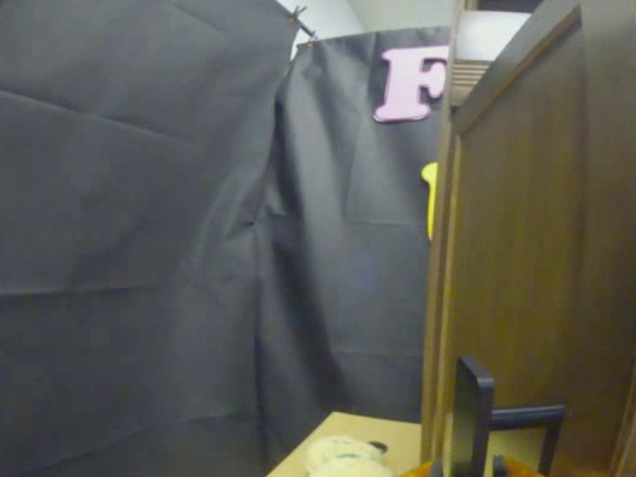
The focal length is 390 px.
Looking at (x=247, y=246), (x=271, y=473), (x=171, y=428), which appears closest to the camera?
(x=271, y=473)

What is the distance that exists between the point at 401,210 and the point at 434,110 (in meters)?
0.35

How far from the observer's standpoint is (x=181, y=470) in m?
0.78

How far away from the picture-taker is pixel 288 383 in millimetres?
1140

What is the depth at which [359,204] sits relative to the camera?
1088 mm

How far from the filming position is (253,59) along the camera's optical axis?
1.14 m

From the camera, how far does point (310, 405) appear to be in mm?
1126

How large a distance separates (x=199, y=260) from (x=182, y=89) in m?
0.49

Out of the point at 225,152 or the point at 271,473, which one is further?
the point at 225,152

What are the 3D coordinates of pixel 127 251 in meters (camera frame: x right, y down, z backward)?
(-0.432, 0.022, -0.782)

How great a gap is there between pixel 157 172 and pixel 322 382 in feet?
2.65

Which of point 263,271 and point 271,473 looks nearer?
point 271,473

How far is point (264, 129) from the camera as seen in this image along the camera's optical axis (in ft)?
4.02

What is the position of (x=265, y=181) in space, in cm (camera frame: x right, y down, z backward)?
(-17.2, -19.9, -119.9)

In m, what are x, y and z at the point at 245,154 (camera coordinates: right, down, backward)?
(-0.236, -0.284, -1.154)

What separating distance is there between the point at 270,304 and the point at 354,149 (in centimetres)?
57.4

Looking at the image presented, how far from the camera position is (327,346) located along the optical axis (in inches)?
43.63

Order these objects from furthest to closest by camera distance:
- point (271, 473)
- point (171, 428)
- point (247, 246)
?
point (247, 246) → point (171, 428) → point (271, 473)

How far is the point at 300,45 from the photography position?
4.154ft

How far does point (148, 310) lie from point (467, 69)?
0.82 metres

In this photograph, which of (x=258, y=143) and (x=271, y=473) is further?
(x=258, y=143)

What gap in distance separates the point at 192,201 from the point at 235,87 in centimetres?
41.8

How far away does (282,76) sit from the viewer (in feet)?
4.15
